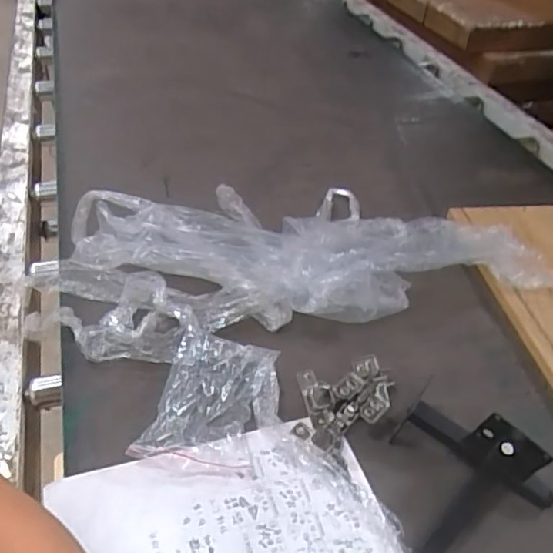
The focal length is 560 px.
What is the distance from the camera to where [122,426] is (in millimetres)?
569

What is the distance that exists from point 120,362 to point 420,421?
324 millimetres

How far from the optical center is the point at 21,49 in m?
1.42

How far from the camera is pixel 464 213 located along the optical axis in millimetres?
890

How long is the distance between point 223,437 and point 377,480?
15.5 cm

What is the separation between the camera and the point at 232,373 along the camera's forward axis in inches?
23.43

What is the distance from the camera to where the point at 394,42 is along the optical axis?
1.73 meters

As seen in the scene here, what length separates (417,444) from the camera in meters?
0.57

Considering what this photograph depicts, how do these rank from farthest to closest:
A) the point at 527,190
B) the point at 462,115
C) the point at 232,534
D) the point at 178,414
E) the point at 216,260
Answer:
the point at 462,115 > the point at 527,190 > the point at 216,260 > the point at 178,414 > the point at 232,534

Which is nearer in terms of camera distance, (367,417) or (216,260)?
(367,417)

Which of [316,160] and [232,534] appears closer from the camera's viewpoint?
[232,534]

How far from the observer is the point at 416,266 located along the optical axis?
0.69m

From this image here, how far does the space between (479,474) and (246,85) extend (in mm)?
1014

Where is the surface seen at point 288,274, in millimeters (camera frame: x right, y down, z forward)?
(14, -2, 660)

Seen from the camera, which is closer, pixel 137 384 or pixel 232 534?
pixel 232 534

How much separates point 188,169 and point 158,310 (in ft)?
1.84

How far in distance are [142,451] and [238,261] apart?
0.795 feet

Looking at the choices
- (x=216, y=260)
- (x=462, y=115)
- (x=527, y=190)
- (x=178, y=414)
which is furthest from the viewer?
(x=462, y=115)

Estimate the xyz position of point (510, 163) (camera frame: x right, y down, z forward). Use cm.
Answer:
(44.9, -21.7, 108.7)

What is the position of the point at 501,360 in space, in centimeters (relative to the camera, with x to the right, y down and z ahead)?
(26.8, 10.1, 67.1)

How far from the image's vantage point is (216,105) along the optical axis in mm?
1283

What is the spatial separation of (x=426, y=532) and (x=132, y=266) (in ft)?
1.38

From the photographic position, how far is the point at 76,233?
76.7cm
